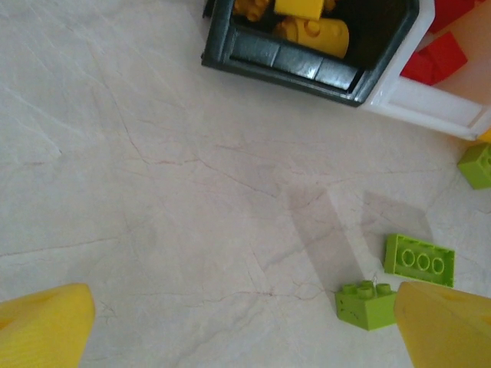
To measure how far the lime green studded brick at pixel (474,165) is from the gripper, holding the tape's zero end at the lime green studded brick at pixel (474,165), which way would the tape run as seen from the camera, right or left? left
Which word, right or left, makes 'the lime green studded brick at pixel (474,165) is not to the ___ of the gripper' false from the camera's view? right
